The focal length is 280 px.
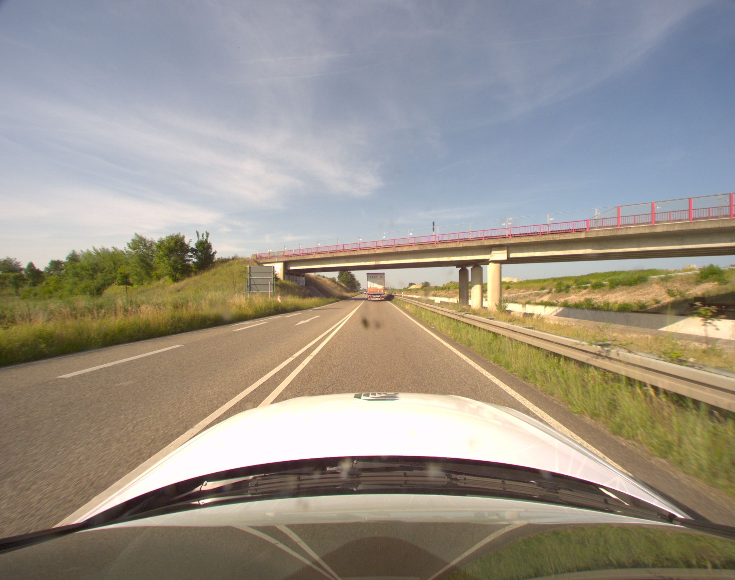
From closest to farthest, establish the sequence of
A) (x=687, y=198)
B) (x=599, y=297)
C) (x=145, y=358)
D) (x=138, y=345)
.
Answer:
(x=145, y=358) → (x=138, y=345) → (x=687, y=198) → (x=599, y=297)

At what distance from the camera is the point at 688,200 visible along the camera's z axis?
20.6 meters

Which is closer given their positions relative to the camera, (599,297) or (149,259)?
(149,259)

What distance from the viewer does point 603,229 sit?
75.5 ft

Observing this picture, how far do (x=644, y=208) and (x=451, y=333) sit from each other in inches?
957

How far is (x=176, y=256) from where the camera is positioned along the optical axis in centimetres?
3991

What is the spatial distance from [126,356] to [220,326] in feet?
20.7

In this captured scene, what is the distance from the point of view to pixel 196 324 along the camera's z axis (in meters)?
12.4

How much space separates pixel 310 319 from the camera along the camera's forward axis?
15.2m

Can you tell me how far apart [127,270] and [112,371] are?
53.7 m

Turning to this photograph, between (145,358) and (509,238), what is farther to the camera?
(509,238)

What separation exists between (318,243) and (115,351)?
32.7 m

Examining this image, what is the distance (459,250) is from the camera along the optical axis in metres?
30.2

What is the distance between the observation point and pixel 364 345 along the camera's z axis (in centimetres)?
783

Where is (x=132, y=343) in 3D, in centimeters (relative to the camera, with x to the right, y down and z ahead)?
(-784, 177, 898)

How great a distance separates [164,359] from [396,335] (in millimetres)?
6505

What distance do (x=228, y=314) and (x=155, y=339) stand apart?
17.9 ft

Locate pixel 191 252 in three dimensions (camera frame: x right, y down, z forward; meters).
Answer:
(-27.50, -5.42, 41.83)

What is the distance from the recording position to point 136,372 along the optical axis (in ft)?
17.5

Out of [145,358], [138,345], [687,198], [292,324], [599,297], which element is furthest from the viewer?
[599,297]

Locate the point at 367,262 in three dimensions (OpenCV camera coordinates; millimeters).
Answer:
(-734, -3353, 36121)

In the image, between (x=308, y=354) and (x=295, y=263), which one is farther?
(x=295, y=263)

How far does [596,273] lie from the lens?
7232cm
